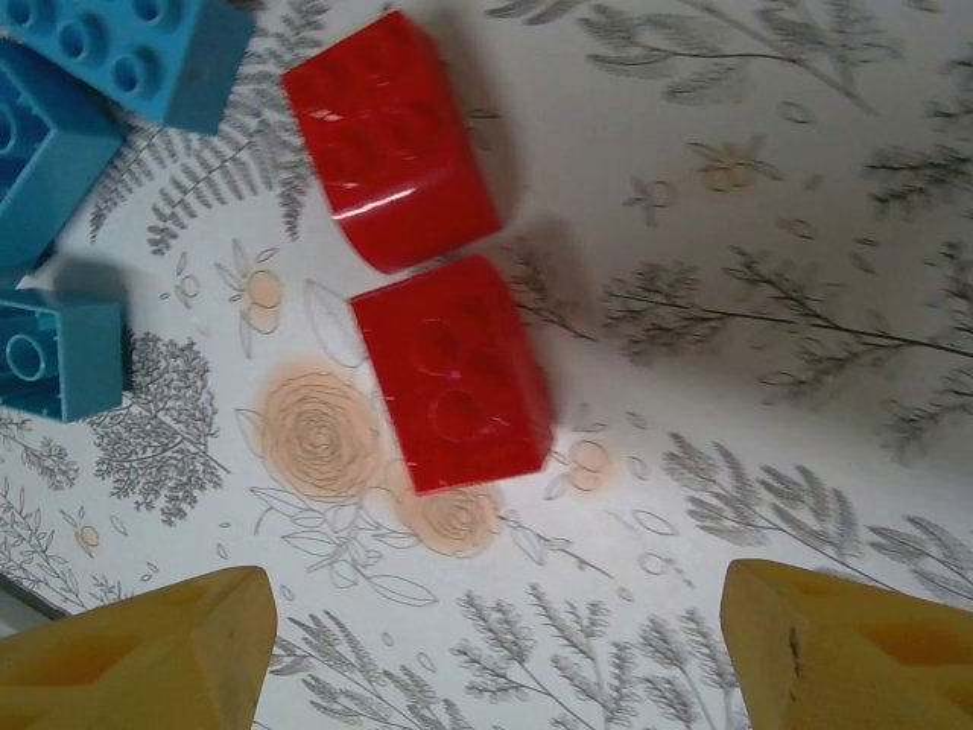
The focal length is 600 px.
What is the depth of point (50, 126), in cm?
14.1
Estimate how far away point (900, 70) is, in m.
0.115
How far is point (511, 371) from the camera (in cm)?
12.4
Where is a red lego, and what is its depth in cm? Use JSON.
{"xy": [383, 130], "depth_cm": 12.5}
